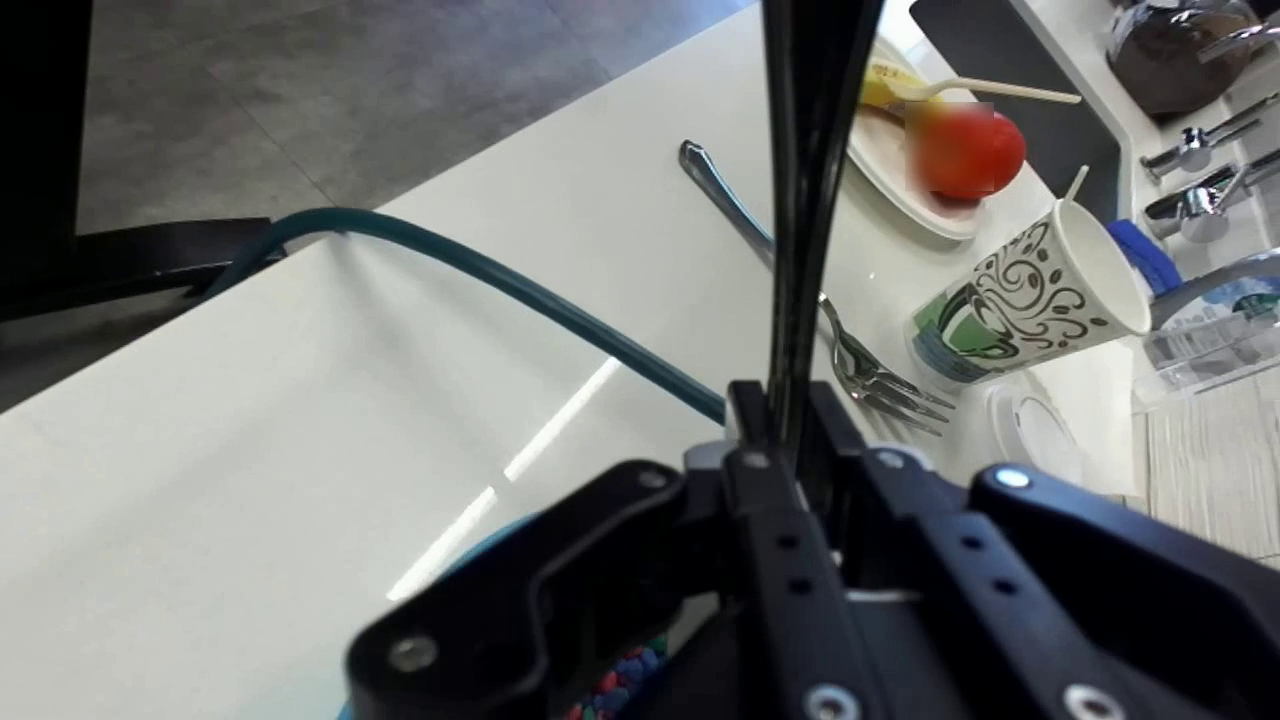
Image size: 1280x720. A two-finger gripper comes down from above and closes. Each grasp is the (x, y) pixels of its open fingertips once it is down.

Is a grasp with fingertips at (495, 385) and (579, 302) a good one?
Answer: Yes

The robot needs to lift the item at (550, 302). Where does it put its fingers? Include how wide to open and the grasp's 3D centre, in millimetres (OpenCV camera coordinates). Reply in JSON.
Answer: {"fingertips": [[461, 369], [508, 260]], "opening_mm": 53, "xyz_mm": [-56, -18, 260]}

